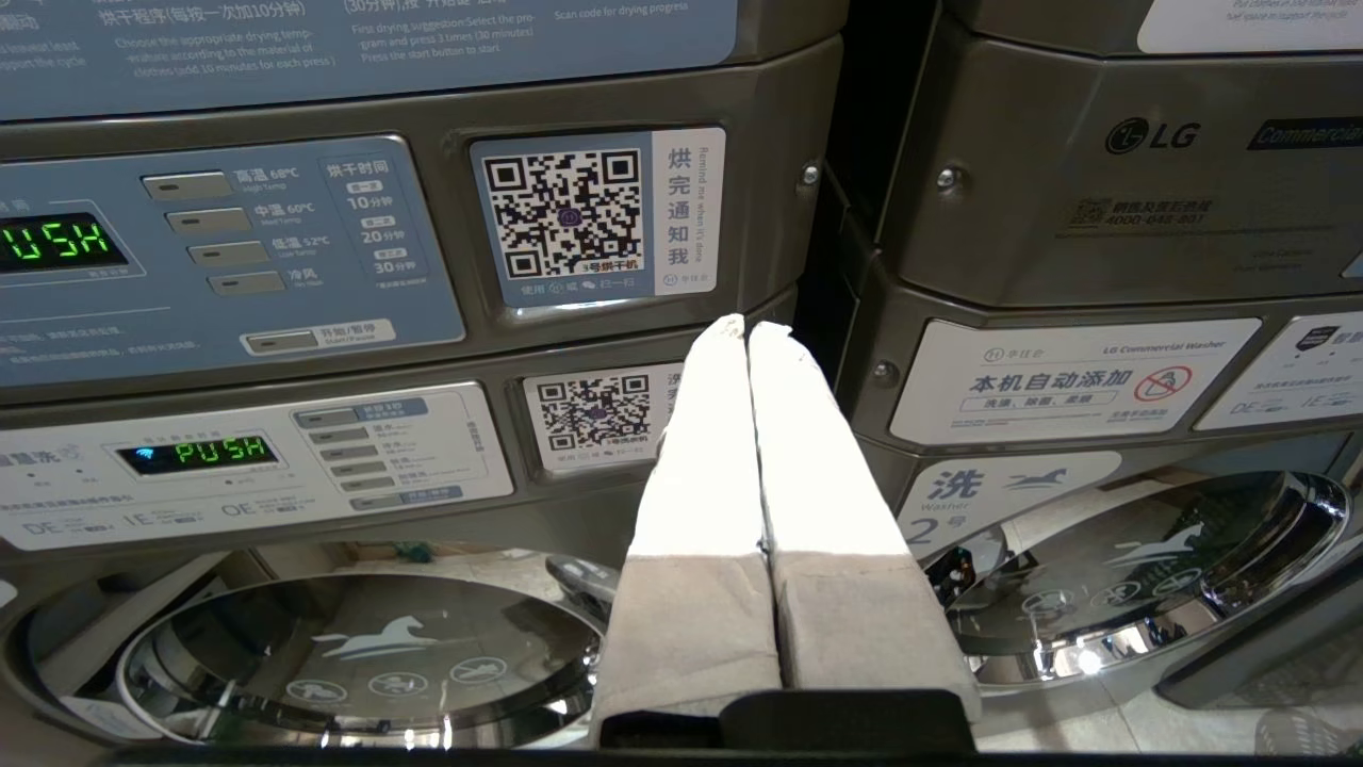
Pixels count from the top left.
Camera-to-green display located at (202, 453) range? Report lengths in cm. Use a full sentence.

The green display located at (202, 453) sits 36.5 cm from the camera.

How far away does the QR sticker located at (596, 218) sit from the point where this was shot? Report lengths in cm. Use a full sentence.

Along the camera's viewing axis, the QR sticker located at (596, 218) is 29.8 cm out.

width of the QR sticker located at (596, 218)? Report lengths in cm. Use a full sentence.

The span of the QR sticker located at (596, 218) from edge to edge is 10.0 cm.

